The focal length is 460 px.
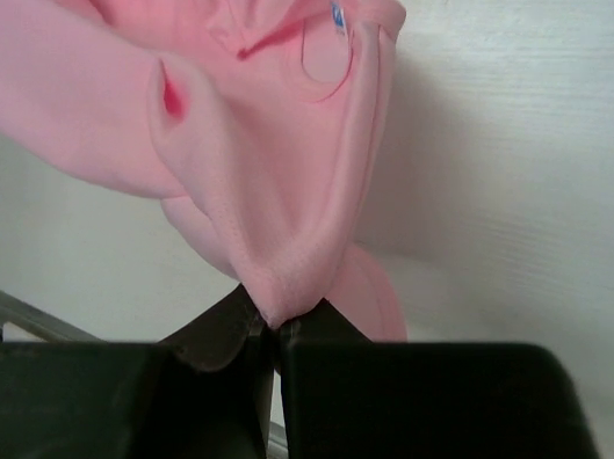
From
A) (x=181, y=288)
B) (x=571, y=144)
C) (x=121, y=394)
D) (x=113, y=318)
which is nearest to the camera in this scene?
(x=121, y=394)

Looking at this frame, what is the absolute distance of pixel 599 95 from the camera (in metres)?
0.242

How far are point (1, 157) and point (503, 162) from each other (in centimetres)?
51.2

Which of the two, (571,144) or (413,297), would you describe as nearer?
(571,144)

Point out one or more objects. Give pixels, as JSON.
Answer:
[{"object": "pink t-shirt", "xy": [279, 140]}]

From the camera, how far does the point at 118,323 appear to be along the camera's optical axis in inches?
16.96

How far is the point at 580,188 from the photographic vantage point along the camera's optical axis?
249 mm

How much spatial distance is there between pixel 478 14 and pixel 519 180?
10.1 cm

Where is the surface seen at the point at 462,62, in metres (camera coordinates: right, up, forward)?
(0.094, 0.101, 0.271)

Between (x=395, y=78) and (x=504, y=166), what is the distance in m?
0.088

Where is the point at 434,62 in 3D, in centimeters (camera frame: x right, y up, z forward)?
(7.9, 10.4, 27.8)

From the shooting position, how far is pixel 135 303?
0.417 metres

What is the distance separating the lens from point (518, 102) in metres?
0.259

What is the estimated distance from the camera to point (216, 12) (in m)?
0.354

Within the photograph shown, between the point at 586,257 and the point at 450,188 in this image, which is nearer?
the point at 586,257

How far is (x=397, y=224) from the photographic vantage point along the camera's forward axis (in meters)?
0.298

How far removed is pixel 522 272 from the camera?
26.7 cm

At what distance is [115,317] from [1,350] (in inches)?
17.05
